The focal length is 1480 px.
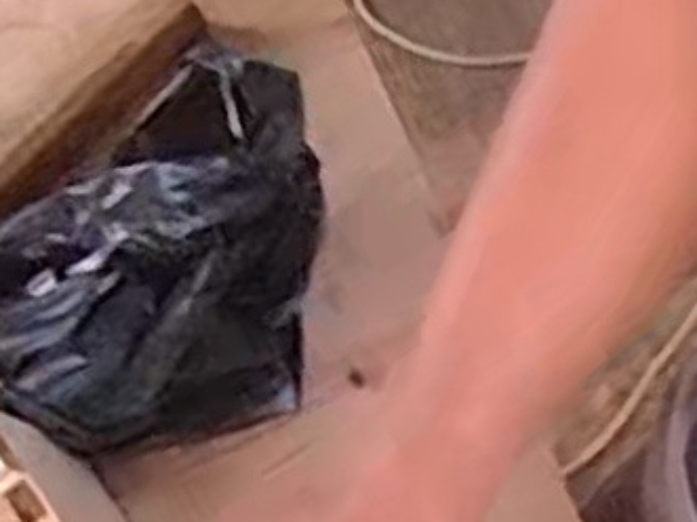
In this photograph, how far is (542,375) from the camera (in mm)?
526

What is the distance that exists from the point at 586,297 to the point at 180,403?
11.92 inches

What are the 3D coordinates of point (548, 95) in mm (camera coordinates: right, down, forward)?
(65, -54, 487)

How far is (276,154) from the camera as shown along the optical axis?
74.8 cm

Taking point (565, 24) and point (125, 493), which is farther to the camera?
point (125, 493)

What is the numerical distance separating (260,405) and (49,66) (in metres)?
0.265

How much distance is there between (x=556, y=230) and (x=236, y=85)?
295 millimetres

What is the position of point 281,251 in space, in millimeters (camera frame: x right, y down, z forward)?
(-35, -5, 763)

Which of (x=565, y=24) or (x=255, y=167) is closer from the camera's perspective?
(x=565, y=24)

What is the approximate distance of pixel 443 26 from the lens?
5.622ft

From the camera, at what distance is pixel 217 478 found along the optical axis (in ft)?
2.458

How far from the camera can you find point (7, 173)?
841mm

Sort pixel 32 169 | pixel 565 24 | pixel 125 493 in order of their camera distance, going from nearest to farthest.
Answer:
pixel 565 24, pixel 125 493, pixel 32 169

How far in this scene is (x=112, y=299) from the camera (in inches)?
29.39

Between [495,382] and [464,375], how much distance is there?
0.012 metres

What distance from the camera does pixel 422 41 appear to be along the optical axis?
1.703 meters

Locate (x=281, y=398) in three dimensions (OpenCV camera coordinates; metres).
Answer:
(-0.035, 0.072, 0.773)

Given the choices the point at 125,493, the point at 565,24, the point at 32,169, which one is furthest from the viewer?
the point at 32,169

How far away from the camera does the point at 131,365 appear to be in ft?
2.465

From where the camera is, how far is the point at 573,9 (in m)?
0.471

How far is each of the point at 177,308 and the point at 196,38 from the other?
0.196 meters

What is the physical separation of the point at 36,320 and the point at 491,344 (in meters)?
0.299
